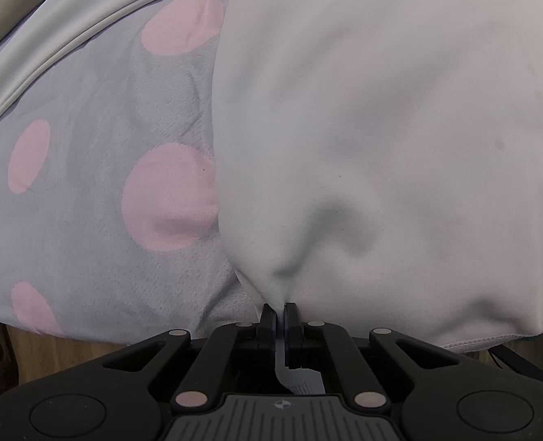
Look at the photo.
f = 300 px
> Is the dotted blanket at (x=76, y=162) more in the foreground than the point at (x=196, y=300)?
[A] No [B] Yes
A
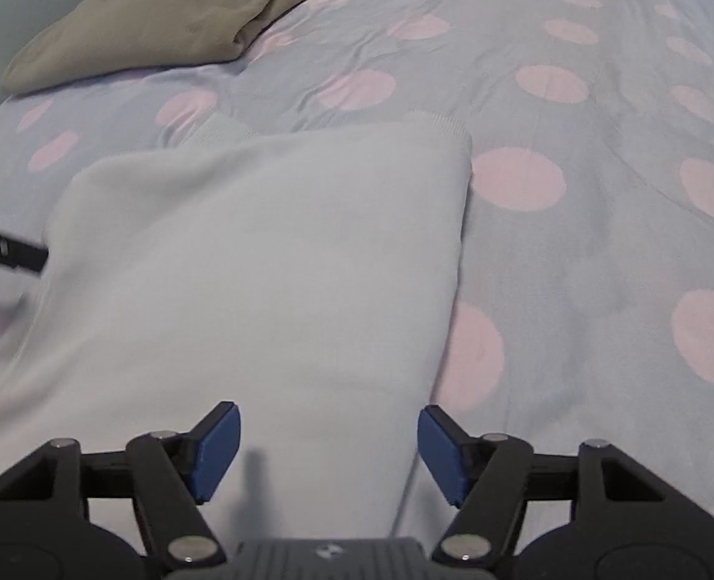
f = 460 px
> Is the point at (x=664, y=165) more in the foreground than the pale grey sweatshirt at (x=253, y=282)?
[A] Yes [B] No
B
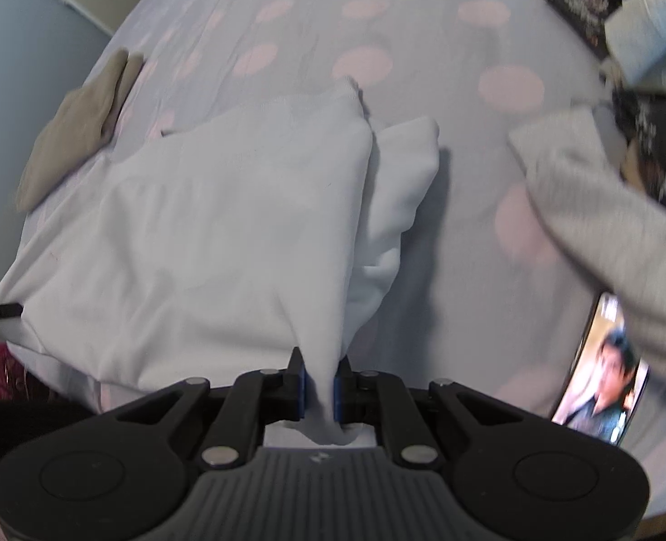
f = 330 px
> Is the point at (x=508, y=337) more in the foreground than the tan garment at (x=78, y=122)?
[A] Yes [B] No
A
